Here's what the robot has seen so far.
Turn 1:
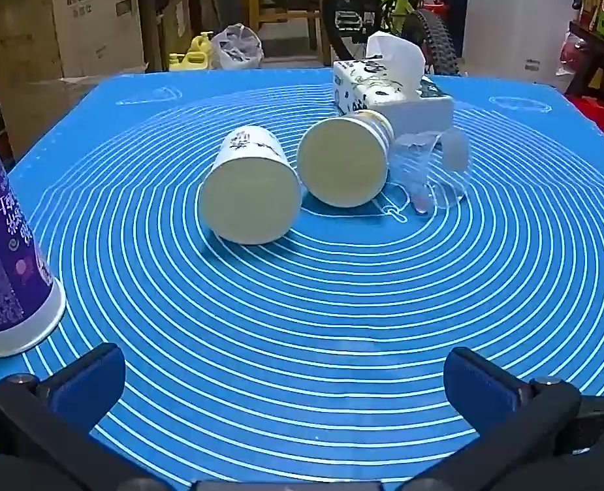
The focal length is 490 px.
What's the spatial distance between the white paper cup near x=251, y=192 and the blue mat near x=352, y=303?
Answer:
About 0.097m
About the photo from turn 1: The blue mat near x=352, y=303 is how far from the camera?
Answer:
About 0.296m
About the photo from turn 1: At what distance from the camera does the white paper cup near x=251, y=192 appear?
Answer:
About 0.317m
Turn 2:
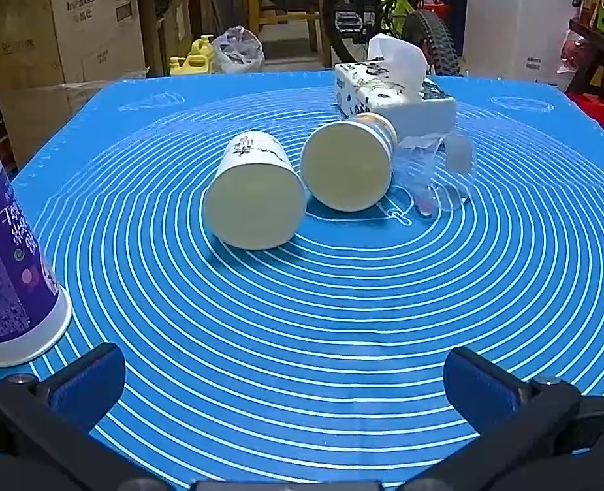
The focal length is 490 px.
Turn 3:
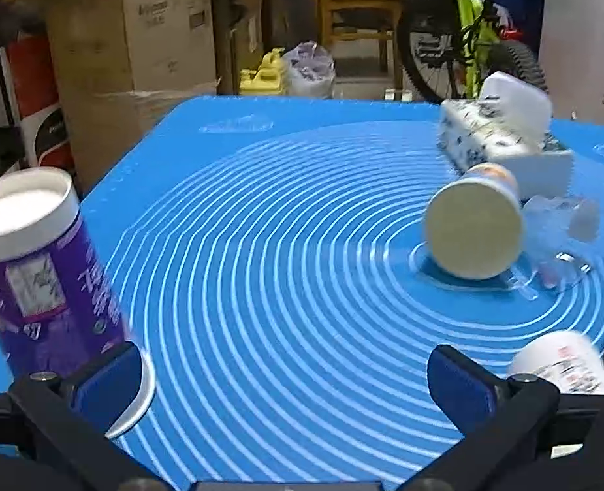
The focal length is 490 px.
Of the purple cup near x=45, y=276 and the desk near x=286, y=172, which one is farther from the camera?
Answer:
The desk
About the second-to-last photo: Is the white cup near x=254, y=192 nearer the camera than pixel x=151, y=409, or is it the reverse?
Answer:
Pixel x=151, y=409
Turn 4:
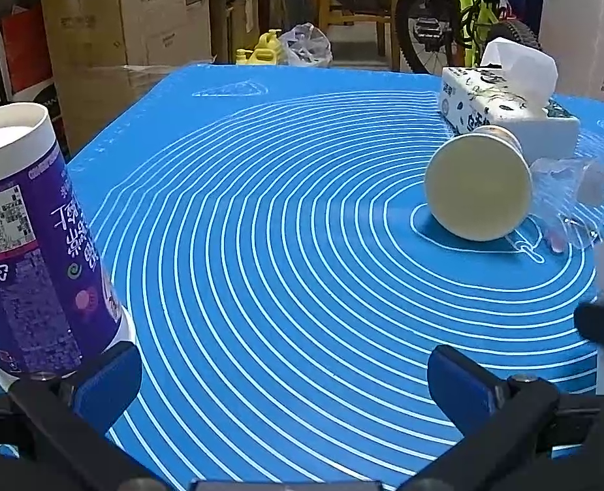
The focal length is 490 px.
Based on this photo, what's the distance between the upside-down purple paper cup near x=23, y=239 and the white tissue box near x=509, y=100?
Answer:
About 0.374m
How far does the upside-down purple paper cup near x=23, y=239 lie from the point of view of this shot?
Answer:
About 0.160m
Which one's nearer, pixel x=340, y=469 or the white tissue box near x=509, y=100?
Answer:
Pixel x=340, y=469
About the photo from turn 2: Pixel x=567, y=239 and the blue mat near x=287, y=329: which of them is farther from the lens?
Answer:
Pixel x=567, y=239
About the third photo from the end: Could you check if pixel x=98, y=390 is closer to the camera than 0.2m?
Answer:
Yep
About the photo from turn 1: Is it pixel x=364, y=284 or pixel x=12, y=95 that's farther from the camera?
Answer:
Pixel x=12, y=95
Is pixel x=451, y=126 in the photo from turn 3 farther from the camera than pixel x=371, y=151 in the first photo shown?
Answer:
Yep
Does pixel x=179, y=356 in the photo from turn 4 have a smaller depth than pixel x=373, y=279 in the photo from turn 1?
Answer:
Yep
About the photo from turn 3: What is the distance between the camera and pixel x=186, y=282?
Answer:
About 0.328m
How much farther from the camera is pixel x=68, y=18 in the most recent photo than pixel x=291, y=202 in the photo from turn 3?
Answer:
0.484m
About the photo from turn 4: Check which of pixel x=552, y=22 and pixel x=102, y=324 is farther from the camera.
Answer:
Pixel x=552, y=22
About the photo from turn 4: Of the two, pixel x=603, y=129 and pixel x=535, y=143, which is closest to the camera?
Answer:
Pixel x=535, y=143
